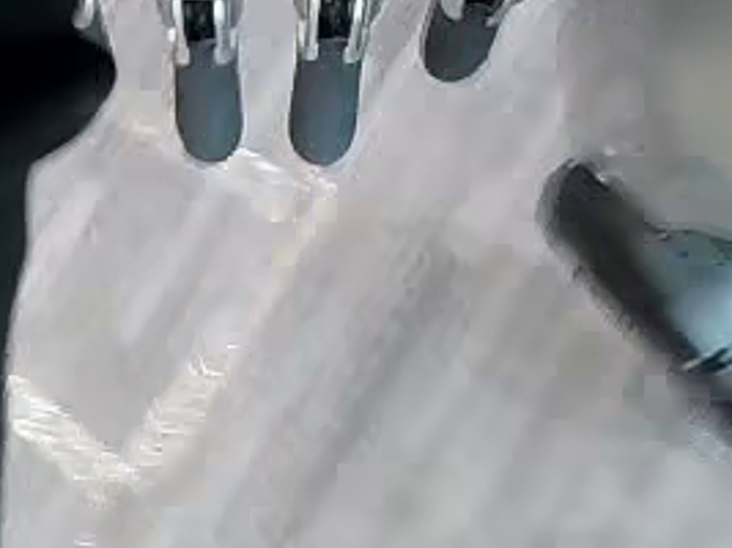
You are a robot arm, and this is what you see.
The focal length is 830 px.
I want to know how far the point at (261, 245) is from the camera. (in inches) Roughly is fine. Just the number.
25
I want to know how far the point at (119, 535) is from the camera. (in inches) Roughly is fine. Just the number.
25
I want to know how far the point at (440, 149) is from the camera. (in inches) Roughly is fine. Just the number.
24
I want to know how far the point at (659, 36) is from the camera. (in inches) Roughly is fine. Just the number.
7
